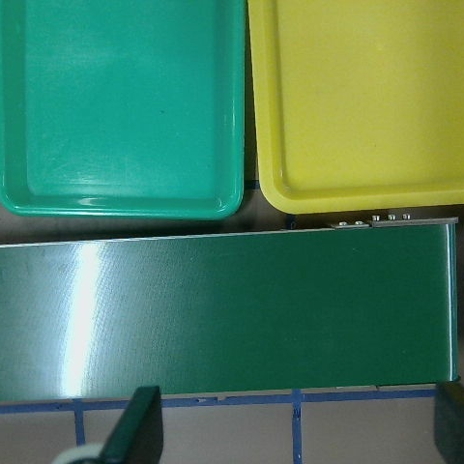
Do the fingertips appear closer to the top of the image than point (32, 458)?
yes

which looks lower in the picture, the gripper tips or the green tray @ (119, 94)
the gripper tips

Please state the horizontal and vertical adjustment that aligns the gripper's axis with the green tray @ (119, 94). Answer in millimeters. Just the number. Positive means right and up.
-163, 173

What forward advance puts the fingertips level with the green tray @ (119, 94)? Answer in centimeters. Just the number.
32.6

